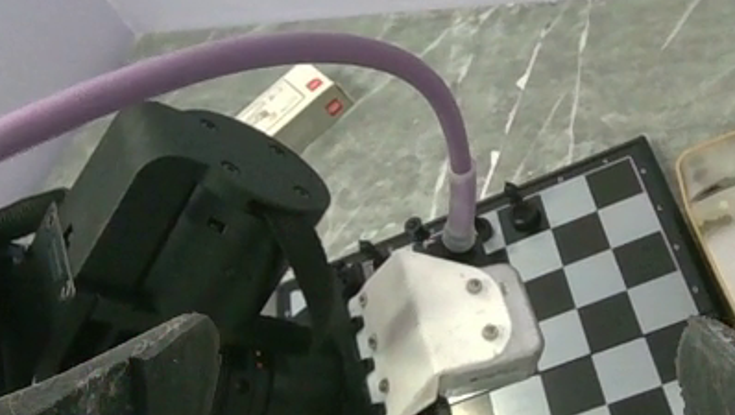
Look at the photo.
Query: Which is farther from the spot the photo was taken from, the spot at (26, 214) or the spot at (492, 69)?
Result: the spot at (492, 69)
Query: Which is farther from the spot the photo was taken from, the spot at (492, 181) or the spot at (215, 155)?
Result: the spot at (492, 181)
Query: Which is farther from the spot the photo was taken from, the spot at (276, 113) or the spot at (191, 297)?
Result: the spot at (276, 113)
Query: Along the viewing direction, how far away is the spot at (394, 146), in mm?
Result: About 648mm.
Query: What's the straight distance from the spot at (26, 214) over to the spot at (215, 155), in mm?
Result: That's roughly 83mm.
Query: Checking: how far is the spot at (394, 146) from the spot at (492, 69), in mm?
Result: approx 101mm
Query: Find the real distance, not the image one, between the spot at (276, 113) and the spot at (191, 297). Report lengths in mm.
Result: About 435mm.
